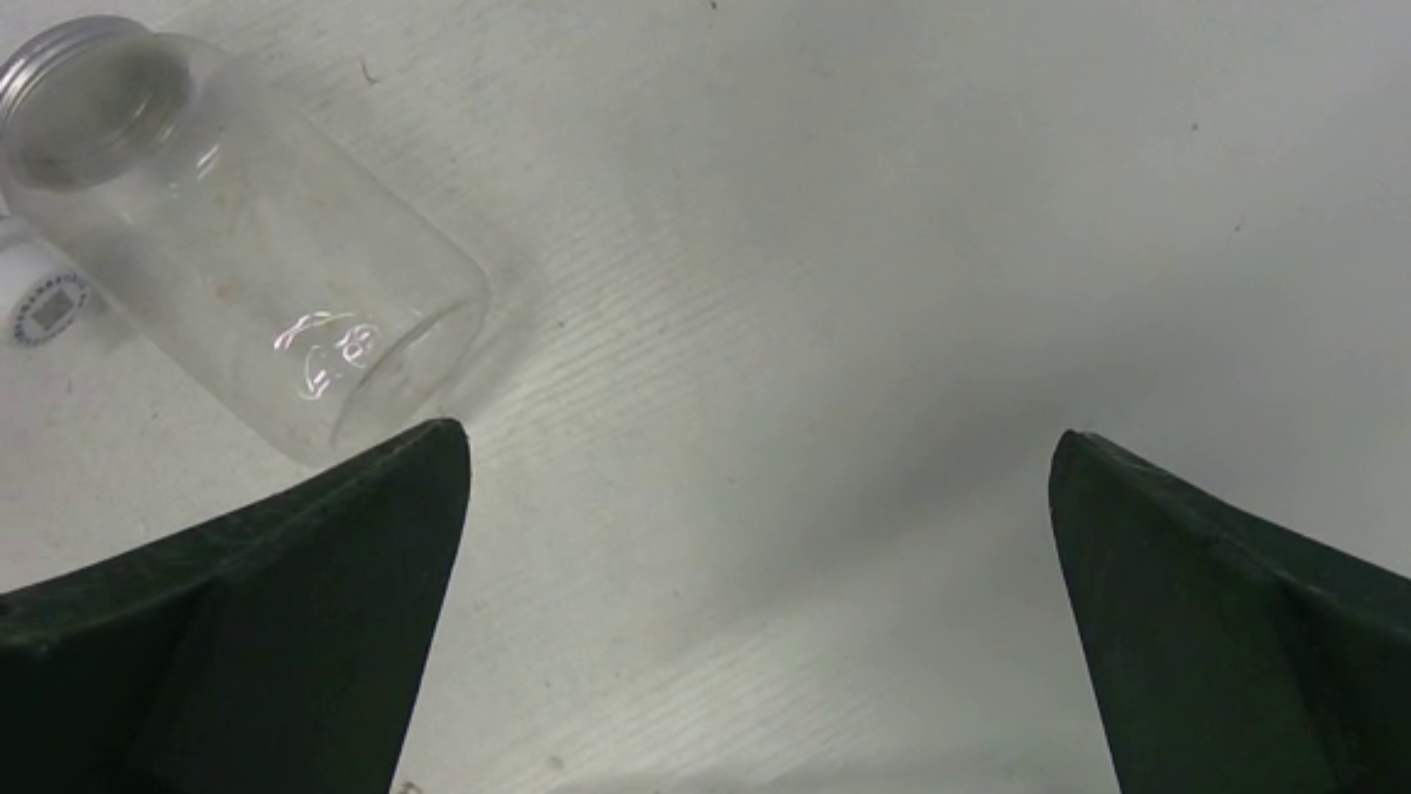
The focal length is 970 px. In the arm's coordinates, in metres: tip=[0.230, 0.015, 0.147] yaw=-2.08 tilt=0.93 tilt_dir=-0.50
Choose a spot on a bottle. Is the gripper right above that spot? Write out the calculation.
Bottle: at (253, 251)
Going straight down, the gripper lands at: (777, 418)
Gap right in the image ≈ -0.156 m
Gap up in the image ≈ 0.049 m
Image right, in the arm's axes = (cos(yaw), sin(yaw)) = (cos(-2.08), sin(-2.08)) = (-0.487, -0.873)
Image up, in the arm's axes = (-sin(yaw), cos(yaw)) = (0.873, -0.487)
Move = gap right * image right + gap up * image up = -0.156 * (-0.487, -0.873) + 0.049 * (0.873, -0.487) = (0.119, 0.112) m
New position = tip + move = (0.230, 0.015) + (0.119, 0.112) = (0.349, 0.127) m
Length of the move = sqrt(0.119^2 + 0.112^2) = 0.163 m
Lined up (within 0.02 m)? 0.163 >= 0.02, so no
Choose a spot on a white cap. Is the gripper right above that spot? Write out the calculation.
White cap: at (40, 287)
Going straight down, the gripper lands at: (777, 418)
Gap right in the image ≈ -0.204 m
Gap up in the image ≈ 0.036 m
Image right, in the arm's axes = (cos(yaw), sin(yaw)) = (cos(-2.08), sin(-2.08)) = (-0.487, -0.873)
Image up, in the arm's axes = (-sin(yaw), cos(yaw)) = (0.873, -0.487)
Move = gap right * image right + gap up * image up = -0.204 * (-0.487, -0.873) + 0.036 * (0.873, -0.487) = (0.131, 0.161) m
New position = tip + move = (0.230, 0.015) + (0.131, 0.161) = (0.361, 0.176) m
Length of the move = sqrt(0.131^2 + 0.161^2) = 0.208 m
Lined up (within 0.02 m)? 0.208 >= 0.02, so no
